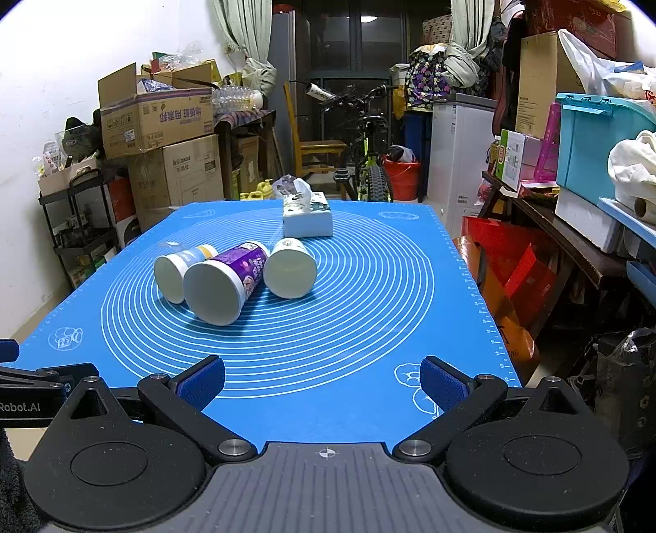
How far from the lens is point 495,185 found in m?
1.074

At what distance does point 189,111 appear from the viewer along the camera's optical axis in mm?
1050

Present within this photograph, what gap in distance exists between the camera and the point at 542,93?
2.252ft

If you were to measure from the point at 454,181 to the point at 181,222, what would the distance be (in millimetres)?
1326

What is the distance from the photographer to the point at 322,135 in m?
2.984

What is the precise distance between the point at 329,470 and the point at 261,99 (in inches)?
82.15

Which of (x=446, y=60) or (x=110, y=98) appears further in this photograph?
(x=446, y=60)

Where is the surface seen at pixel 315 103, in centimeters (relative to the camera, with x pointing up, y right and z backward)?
(194.0, -11.7, -281.3)

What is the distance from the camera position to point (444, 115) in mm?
1448

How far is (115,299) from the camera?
40.3cm

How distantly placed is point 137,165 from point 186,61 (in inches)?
40.85

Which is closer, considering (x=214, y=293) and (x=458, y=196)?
(x=214, y=293)

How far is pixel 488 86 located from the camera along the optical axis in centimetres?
162.0

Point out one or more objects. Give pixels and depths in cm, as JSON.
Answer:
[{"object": "blue silicone mat", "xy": [369, 320], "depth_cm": 36.3}]

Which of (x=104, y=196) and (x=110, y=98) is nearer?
(x=110, y=98)

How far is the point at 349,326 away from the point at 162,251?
0.415 metres

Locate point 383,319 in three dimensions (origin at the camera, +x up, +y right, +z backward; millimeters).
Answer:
(-37, 68, -362)

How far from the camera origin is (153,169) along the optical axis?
3.357 feet
